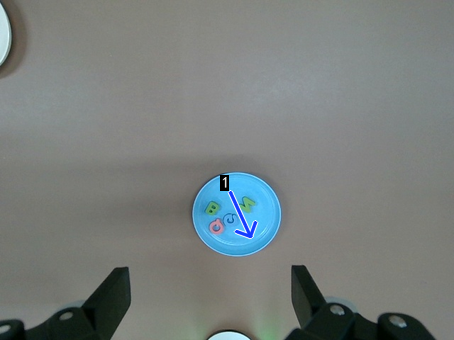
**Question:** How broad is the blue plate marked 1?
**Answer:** roughly 199 mm

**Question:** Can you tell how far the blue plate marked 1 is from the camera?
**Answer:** The camera is 643 mm from the blue plate marked 1.

